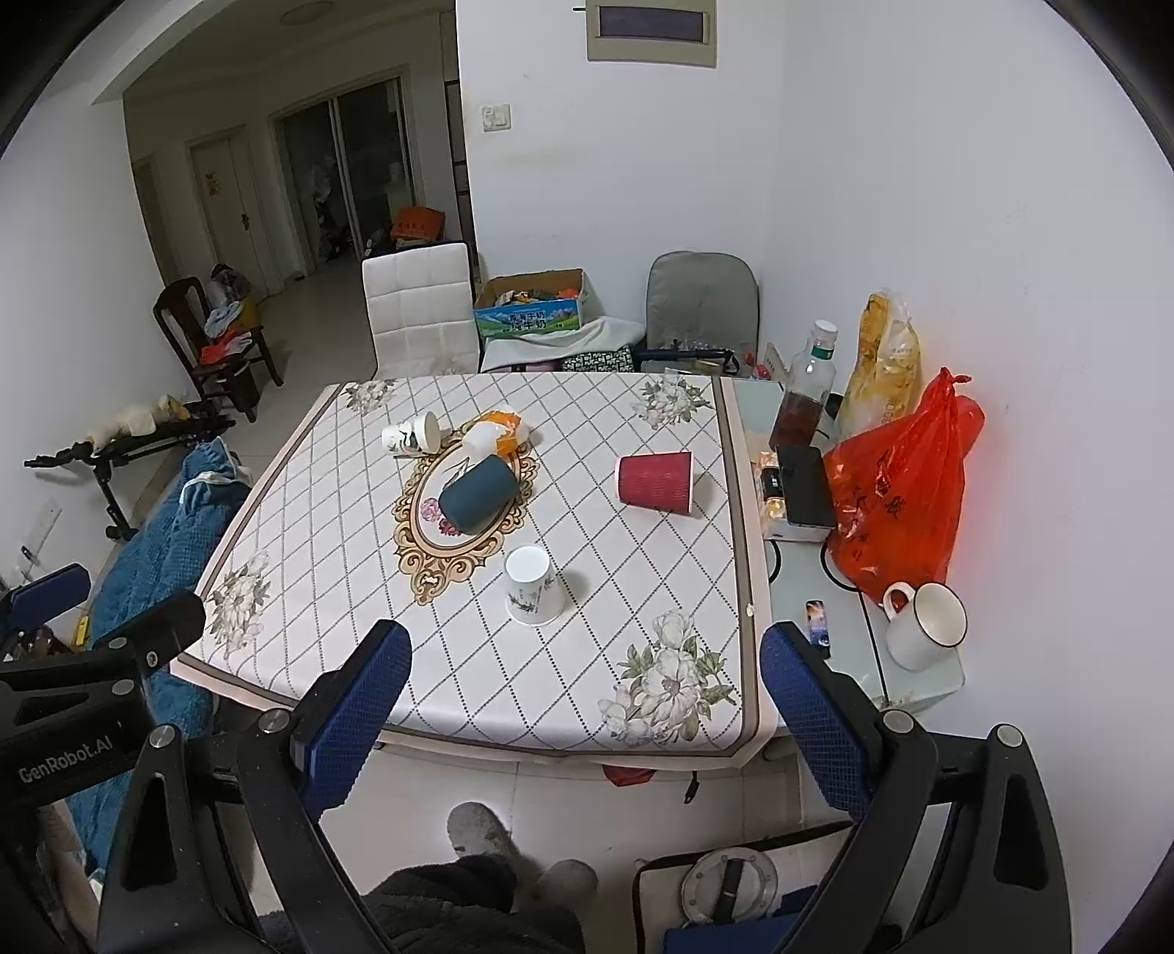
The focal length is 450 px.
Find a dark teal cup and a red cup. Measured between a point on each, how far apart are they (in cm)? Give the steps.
Dark teal cup: at (478, 494), depth ≈ 61.8 cm
Red cup: at (656, 481), depth ≈ 61.7 cm
Offset across the image ≈ 24.8 cm
Depth offset = 61.8 - 61.7 = 0.1 cm
Straight-line distance = √(offset across the image² + depth offset²) = √(24.8² + 0.1²) = 24.8 cm
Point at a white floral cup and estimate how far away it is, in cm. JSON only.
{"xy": [533, 587], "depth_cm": 49.1}
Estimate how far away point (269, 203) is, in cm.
313.2
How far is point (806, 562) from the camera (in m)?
0.59
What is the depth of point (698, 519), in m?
0.65
